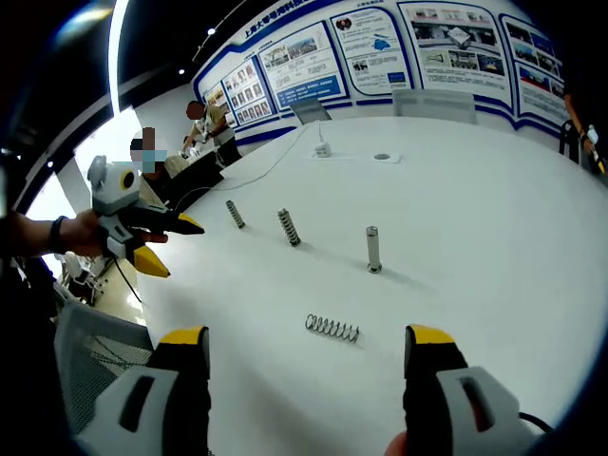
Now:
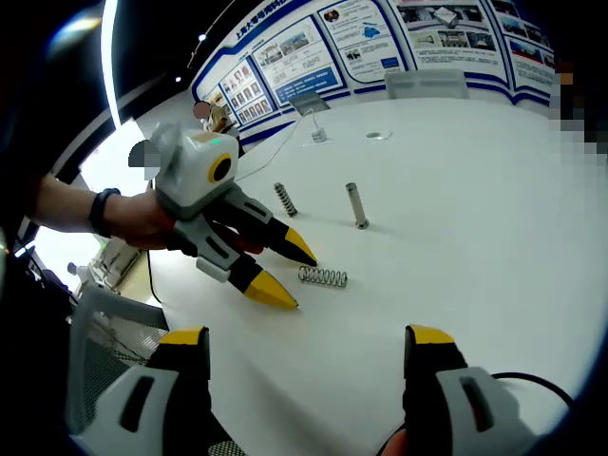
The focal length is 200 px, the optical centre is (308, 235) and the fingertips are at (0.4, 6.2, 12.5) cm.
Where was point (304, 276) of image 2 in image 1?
[312, 325]
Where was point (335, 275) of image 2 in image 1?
[346, 328]
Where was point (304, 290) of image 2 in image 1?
[311, 339]
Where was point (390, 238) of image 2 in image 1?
[404, 288]
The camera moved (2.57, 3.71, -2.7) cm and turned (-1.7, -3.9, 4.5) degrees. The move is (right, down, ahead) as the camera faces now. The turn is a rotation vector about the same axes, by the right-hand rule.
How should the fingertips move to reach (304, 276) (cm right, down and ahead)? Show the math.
Match in image 1: (312, 325)
Lens distortion: too large to triangulate
Estimated depth ≈ 20.7 cm
Right of the camera ≈ -0.4 cm
Down from the camera ≈ 4.4 cm
From the fingertips = (right, down, depth) - fingertips = (-0.4, 4.4, 20.7) - (0.4, 6.2, 12.5) = (-0.8, -1.8, 8.2) cm
Between the fingers? no
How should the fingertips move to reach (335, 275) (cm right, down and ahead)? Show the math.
Match in image 1: (346, 328)
Lens distortion: too large to triangulate
Estimated depth ≈ 19.2 cm
Right of the camera = (x - centre x) · depth / focal length = (335 - 308) · 19.2 / 200 = 2.6 cm
Down from the camera = (y - centre y) · depth / focal length = (275 - 235) · 19.2 / 200 = 3.8 cm
From the fingertips = (right, down, depth) - fingertips = (2.6, 3.8, 19.2) - (0.4, 6.2, 12.5) = (2.2, -2.4, 6.7) cm
Between the fingers? no
